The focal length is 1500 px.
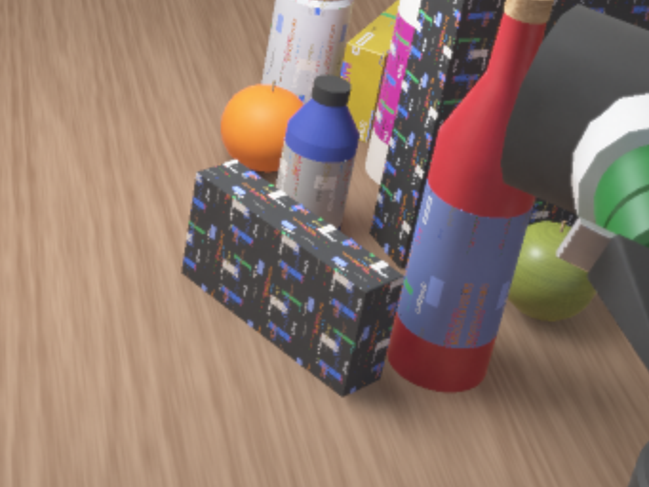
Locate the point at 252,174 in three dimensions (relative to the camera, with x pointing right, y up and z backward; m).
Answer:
(-0.054, 0.052, -1.120)

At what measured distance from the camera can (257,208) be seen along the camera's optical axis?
1.080 metres

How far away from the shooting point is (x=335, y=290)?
1.034m

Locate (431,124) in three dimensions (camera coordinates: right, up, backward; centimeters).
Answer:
(8.2, 9.2, -114.9)

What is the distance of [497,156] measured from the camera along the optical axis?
0.987 m

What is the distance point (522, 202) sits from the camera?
1.011 m

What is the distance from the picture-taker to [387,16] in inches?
55.96

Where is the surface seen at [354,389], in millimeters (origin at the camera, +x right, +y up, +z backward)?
(22, -103, -1066)

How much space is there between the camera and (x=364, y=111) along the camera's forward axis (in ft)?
4.518

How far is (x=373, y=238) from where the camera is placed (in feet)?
4.095

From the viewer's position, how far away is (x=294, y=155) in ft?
3.884

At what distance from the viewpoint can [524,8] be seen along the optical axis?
0.952 m
